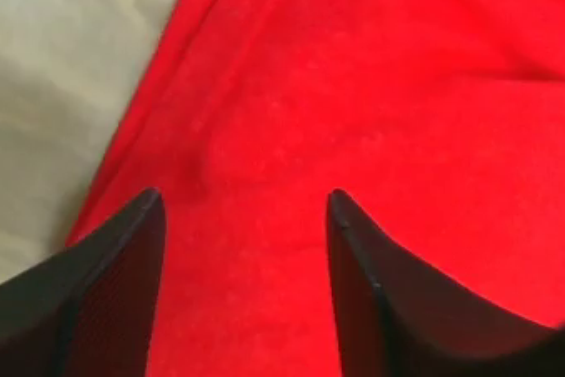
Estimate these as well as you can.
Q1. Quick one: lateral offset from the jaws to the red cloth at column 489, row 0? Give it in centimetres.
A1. Approximately 10.8 cm right.

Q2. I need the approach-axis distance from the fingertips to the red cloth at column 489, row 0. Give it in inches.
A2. It's 6.0 in.

